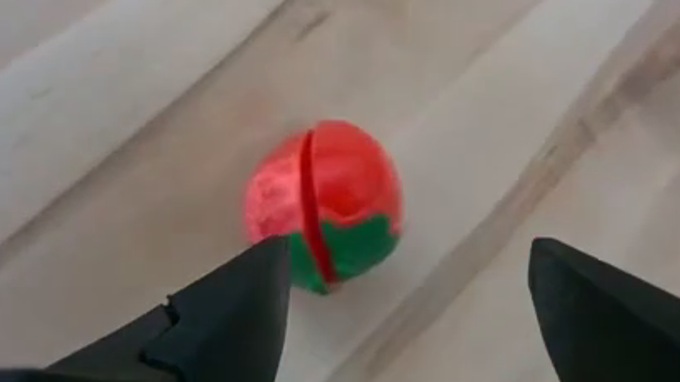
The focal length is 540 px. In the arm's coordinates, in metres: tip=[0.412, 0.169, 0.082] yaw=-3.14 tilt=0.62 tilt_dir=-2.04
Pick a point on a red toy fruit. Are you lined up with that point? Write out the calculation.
Red toy fruit: pixel (322, 201)
Spot straight below the gripper: (365, 261)
Error right in the image ≈ -0.013 m
Error up in the image ≈ 0.015 m
Image right, in the arm's axes = (cos(yaw), sin(yaw)) = (cos(-3.14), sin(-3.14)) = (-1.000, -0.002)
Image up, in the arm's axes = (-sin(yaw), cos(yaw)) = (0.002, -1.000)
Move = error right × image right + error up × image up = -0.013 × (-1.000, -0.002) + 0.015 × (0.002, -1.000) = (0.013, -0.015) m
Target = tip + move = (0.412, 0.169) + (0.013, -0.015) = (0.425, 0.154) m
Length of the move = √(0.013² + (-0.015)²) = 0.01985 m
Lined up (within 0.02 m)? 0.01985 < 0.02, so yes
